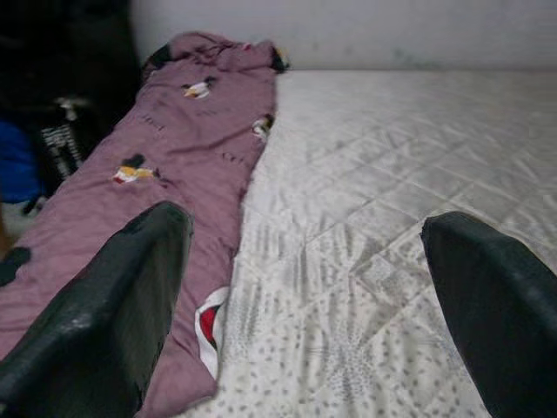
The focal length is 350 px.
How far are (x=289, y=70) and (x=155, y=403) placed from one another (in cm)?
118.8

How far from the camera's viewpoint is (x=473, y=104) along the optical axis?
103.4 centimetres

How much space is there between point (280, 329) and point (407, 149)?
56.1 cm

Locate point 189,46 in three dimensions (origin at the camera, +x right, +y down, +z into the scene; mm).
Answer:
(-314, -558, 1245)

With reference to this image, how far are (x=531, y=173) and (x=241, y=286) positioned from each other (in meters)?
0.657

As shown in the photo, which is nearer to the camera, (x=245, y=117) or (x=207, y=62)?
(x=245, y=117)

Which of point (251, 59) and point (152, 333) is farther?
point (251, 59)

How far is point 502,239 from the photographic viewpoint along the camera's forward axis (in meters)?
0.076

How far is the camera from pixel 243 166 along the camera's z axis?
0.763 meters

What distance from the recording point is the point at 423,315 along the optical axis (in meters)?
0.483

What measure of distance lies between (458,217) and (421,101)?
3.566ft

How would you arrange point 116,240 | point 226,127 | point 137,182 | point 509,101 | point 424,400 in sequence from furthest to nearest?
point 509,101
point 226,127
point 137,182
point 424,400
point 116,240

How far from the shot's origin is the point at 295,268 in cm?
56.0

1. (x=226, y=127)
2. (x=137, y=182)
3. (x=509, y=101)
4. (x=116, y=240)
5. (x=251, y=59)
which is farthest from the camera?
(x=251, y=59)

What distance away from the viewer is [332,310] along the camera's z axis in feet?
1.631

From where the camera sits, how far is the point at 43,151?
119.5cm

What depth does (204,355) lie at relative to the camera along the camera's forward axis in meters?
0.432

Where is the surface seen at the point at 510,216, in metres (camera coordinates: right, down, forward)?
(0.421, 0.021, 0.640)

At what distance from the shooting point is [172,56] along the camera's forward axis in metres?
1.248

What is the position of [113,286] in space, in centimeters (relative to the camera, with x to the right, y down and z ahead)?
(-2.8, 1.4, 6.1)

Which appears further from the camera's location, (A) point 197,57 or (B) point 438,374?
(A) point 197,57

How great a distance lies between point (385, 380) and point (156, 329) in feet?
1.361

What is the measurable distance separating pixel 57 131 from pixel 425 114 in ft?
3.803
